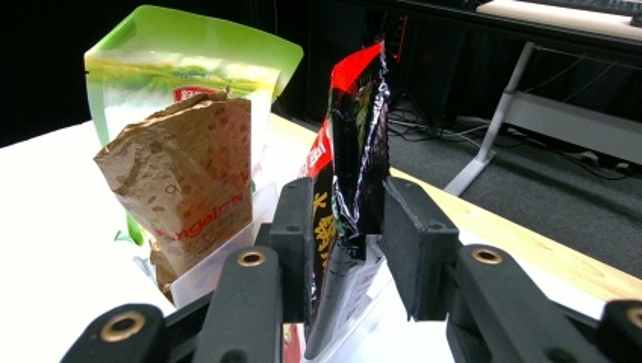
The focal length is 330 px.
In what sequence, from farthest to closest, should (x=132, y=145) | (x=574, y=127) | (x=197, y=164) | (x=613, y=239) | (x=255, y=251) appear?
(x=574, y=127)
(x=613, y=239)
(x=197, y=164)
(x=132, y=145)
(x=255, y=251)

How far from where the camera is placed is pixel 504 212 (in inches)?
53.34

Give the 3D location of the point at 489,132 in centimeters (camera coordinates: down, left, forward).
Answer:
(-22.6, -78.1, 151.1)

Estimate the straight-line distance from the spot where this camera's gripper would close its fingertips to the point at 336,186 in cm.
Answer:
0.8

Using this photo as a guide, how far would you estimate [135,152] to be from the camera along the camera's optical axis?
16.3 centimetres

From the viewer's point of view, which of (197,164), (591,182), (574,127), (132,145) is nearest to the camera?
(132,145)

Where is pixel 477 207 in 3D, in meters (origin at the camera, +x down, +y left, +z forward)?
(0.034, -0.198, 0.413)

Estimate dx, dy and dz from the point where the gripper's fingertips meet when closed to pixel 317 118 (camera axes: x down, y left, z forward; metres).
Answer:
(-0.347, 0.026, 1.676)

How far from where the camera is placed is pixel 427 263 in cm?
7.6

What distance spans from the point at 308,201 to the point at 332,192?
22 mm

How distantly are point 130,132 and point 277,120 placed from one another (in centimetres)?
41.5

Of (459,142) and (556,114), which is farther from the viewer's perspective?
(459,142)

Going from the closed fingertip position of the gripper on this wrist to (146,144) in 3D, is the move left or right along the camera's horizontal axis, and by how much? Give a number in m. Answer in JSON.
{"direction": "left", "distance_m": 0.095}

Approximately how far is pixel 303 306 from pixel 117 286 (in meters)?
0.273

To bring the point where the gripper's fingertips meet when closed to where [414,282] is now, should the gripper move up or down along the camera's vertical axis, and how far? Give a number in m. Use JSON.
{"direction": "down", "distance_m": 0.017}

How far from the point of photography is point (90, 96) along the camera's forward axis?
0.776ft

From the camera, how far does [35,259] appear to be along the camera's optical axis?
0.299m

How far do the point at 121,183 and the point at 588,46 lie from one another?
3.254ft

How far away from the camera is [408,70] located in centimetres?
195.8

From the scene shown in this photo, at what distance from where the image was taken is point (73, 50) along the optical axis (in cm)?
102.3

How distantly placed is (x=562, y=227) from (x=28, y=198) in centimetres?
160.1

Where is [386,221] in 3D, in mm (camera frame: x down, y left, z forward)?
(12, -20, 97)

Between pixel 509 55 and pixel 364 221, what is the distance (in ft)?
6.467

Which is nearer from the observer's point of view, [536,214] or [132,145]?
[132,145]

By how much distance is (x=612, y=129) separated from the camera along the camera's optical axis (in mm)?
1278

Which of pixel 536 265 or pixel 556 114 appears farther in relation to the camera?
pixel 556 114

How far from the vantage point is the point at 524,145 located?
177.9 centimetres
